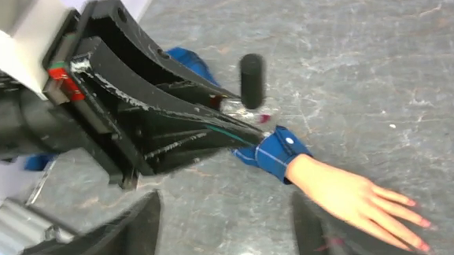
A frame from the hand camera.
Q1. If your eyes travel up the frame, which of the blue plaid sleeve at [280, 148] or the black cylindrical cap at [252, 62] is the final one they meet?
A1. the black cylindrical cap

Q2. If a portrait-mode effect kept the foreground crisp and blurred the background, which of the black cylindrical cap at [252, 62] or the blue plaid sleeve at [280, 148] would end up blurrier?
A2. the blue plaid sleeve

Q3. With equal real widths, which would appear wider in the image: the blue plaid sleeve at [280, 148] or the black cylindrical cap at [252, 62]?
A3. the black cylindrical cap

